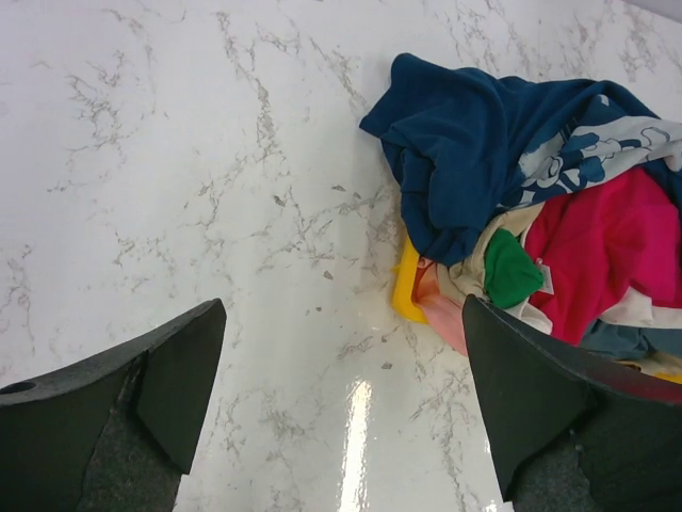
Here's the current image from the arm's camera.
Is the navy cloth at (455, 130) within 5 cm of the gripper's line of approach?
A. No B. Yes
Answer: A. No
